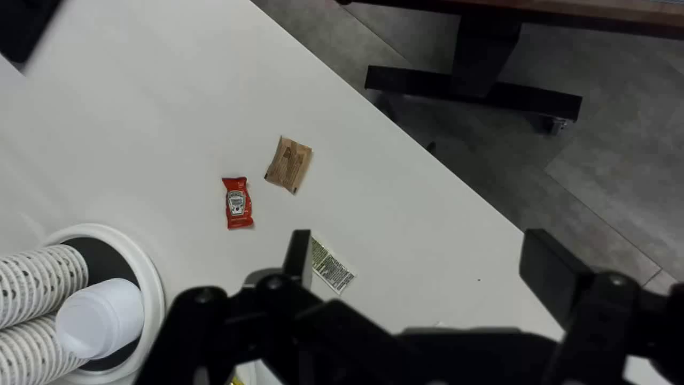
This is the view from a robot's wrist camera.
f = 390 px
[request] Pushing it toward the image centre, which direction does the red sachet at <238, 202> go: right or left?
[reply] Right.
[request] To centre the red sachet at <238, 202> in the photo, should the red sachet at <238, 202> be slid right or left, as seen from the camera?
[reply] Right.
